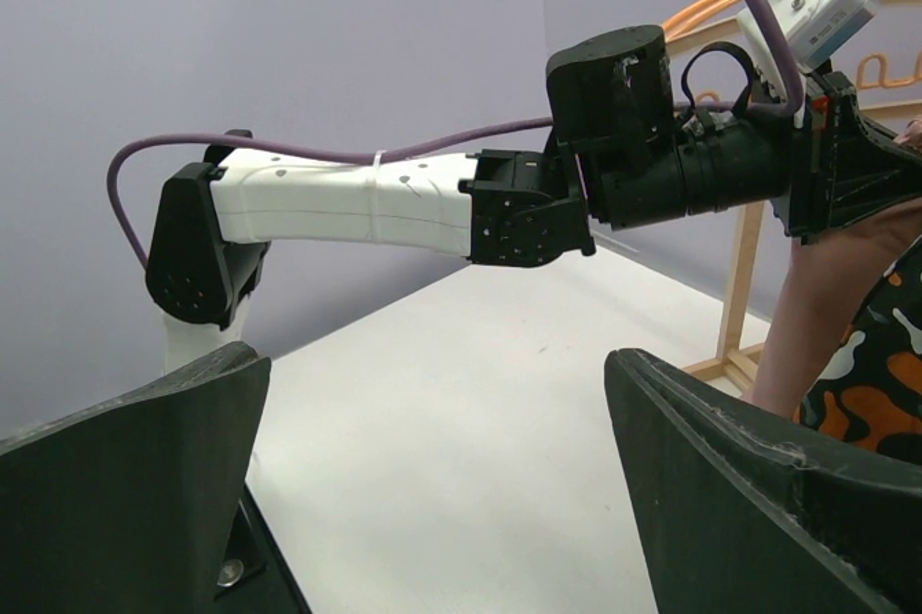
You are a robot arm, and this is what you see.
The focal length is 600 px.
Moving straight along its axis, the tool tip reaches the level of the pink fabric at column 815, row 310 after 0.154 m.
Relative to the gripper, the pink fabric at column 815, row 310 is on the right.
